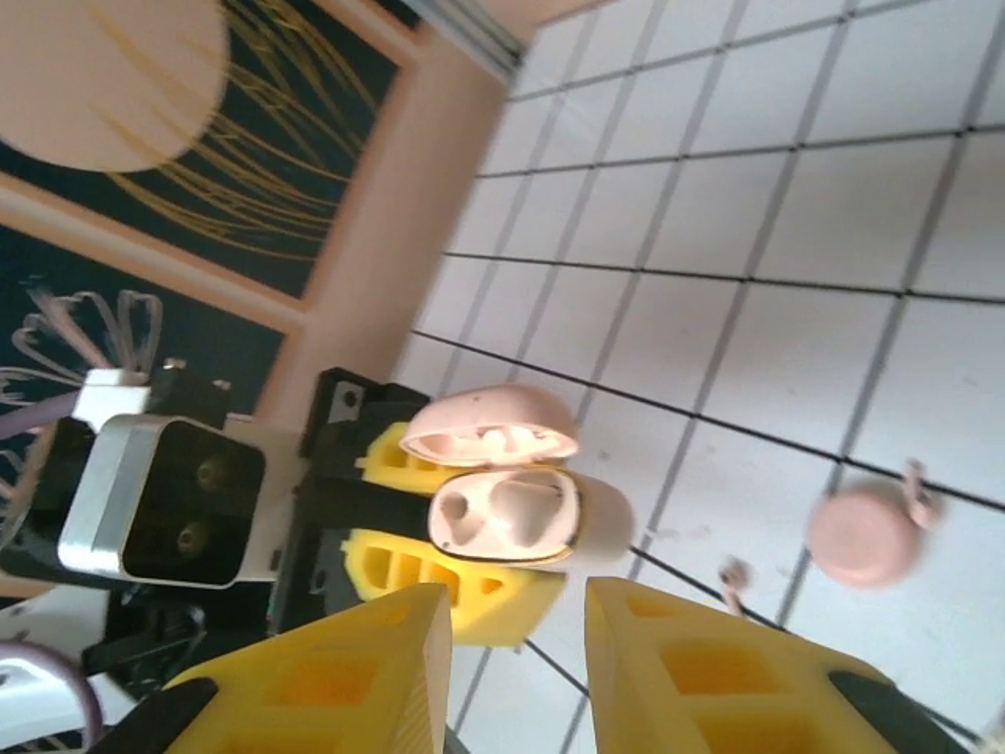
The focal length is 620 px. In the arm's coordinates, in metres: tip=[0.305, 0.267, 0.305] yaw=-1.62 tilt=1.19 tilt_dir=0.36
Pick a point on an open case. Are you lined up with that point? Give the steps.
Open case: pixel (503, 517)
Where the gripper would land if it went straight down: (993, 707)
Gap right in the picture ≈ -0.027 m
Gap up in the picture ≈ 0.028 m
Picture right, in the arm's axes = (cos(yaw), sin(yaw)) = (cos(-1.62), sin(-1.62)) = (-0.049, -0.999)
Picture up, in the arm's axes = (-sin(yaw), cos(yaw)) = (0.999, -0.049)
Move = gap right · picture right + gap up · picture up = -0.027 · (-0.049, -0.999) + 0.028 · (0.999, -0.049) = (0.029, 0.026) m
Goal = tip + move = (0.305, 0.267) + (0.029, 0.026) = (0.334, 0.293) m
Distance to move = √(0.029² + 0.026²) = 0.039 m
Lined up (within 0.02 m)? 0.039 ≥ 0.02, so no
